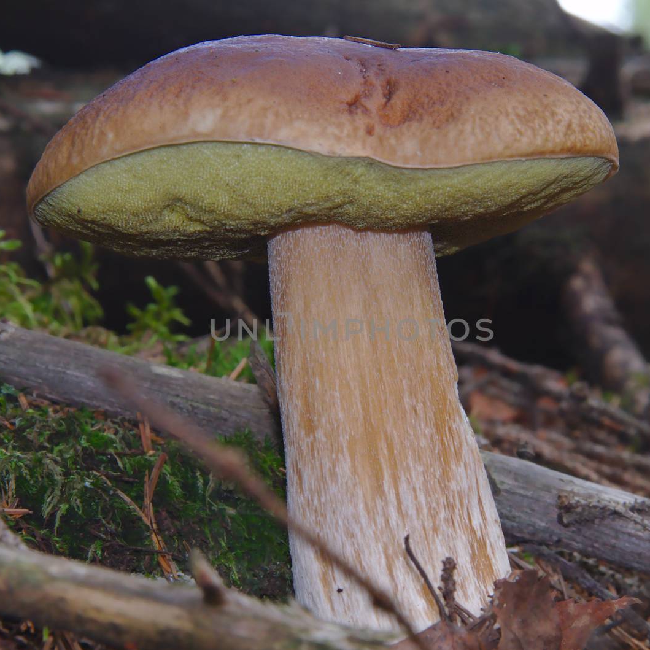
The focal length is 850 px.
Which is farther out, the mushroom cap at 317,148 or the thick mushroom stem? The thick mushroom stem.
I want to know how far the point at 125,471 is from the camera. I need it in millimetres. 240 millimeters.
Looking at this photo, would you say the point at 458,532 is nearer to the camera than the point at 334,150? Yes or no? No.
